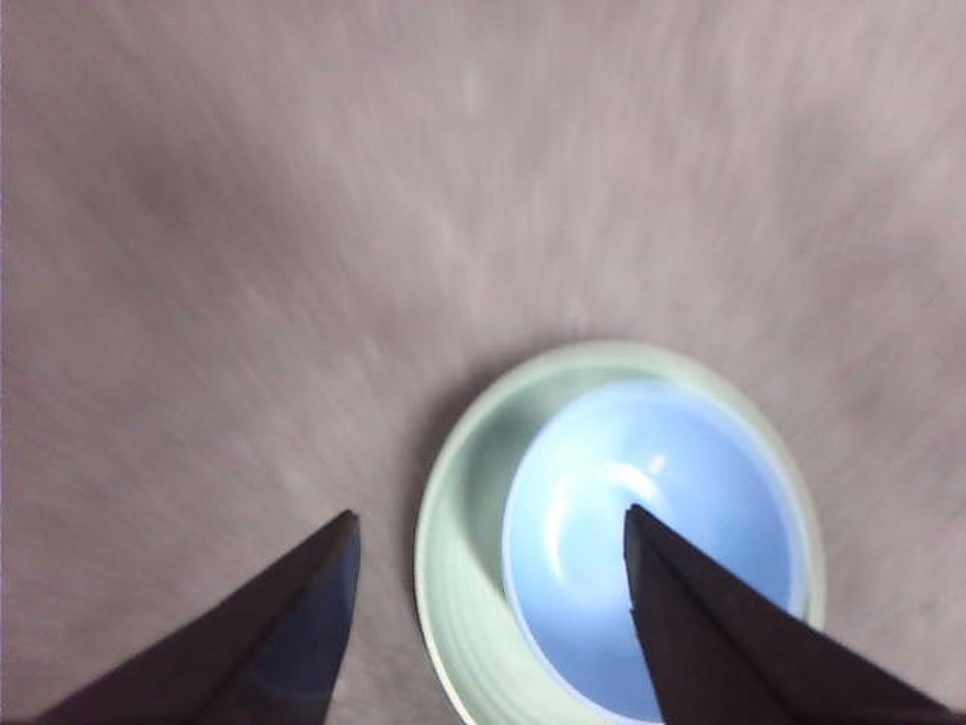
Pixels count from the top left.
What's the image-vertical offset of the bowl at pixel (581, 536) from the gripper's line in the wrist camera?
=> 13.3cm down.
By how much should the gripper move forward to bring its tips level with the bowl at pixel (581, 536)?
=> 19.0cm.
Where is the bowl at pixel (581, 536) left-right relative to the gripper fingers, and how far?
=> 4.3cm right.
